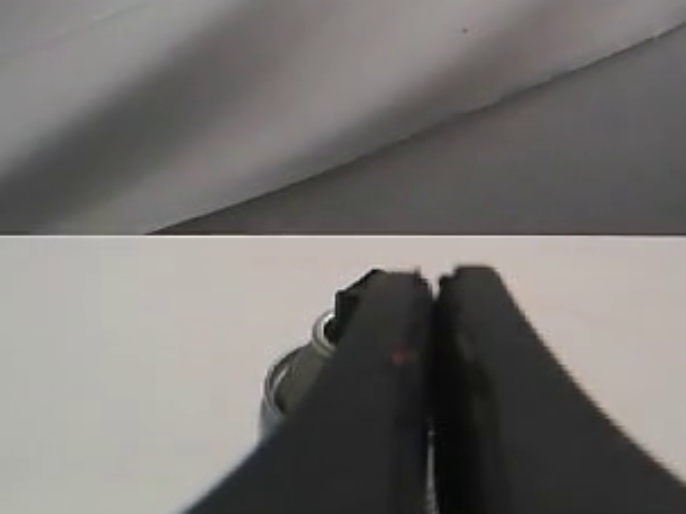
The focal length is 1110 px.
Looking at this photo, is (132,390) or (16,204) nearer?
(132,390)

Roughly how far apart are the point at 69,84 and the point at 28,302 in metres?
0.349

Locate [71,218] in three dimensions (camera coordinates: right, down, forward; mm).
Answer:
(-235, -35, 995)

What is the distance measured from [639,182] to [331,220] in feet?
0.952

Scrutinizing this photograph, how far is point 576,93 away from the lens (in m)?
0.979

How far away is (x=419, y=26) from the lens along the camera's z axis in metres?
0.937

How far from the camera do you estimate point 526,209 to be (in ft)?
3.388

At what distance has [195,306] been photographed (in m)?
0.633

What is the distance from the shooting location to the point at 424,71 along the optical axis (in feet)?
3.139

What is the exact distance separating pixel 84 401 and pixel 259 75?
45.5 cm

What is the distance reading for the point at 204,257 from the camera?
2.256 ft

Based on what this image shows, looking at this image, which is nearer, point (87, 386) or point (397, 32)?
point (87, 386)

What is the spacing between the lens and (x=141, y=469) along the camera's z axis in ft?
1.653

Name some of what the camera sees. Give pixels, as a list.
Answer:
- spray can [299,374]

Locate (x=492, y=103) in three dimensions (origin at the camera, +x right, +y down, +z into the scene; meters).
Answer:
(0.132, -0.135, 0.975)

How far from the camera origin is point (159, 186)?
98.8 centimetres

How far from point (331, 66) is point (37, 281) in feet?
1.234
